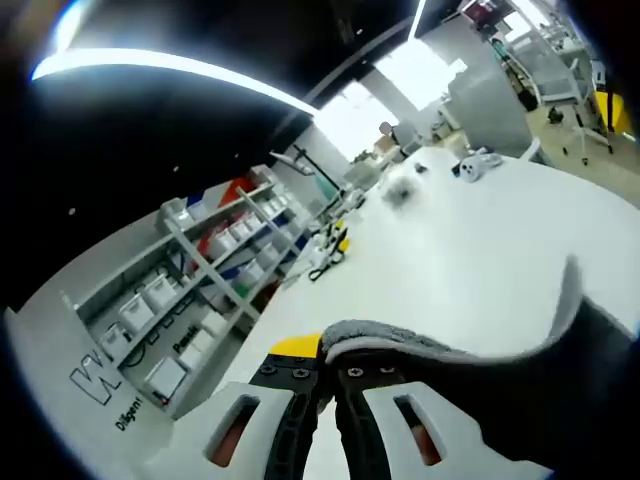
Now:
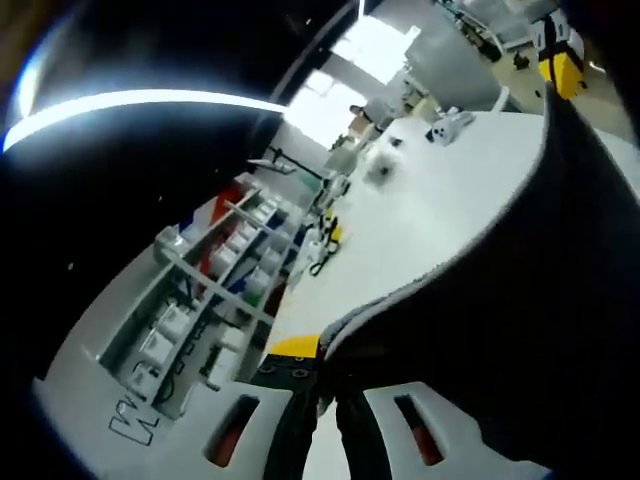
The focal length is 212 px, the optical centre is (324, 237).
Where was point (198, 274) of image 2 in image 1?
[194, 252]
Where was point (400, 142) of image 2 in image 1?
[424, 170]
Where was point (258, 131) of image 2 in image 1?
[285, 127]
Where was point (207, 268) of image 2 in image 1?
[205, 248]
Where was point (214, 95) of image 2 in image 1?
[253, 82]
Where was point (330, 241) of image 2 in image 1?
[336, 250]
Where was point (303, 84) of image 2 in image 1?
[339, 92]
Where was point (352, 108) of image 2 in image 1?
[383, 126]
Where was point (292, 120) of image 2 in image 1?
[320, 125]
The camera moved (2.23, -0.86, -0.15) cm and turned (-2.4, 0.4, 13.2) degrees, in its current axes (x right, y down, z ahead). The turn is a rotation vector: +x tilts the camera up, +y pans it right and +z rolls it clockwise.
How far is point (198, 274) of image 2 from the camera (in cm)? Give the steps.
Match in image 1: (194, 252)
Lens distortion: too large to triangulate
Estimated depth ≈ 199.1 cm
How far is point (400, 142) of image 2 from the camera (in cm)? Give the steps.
Match in image 1: (424, 170)
Lens distortion: too large to triangulate
Estimated depth ≈ 83.3 cm
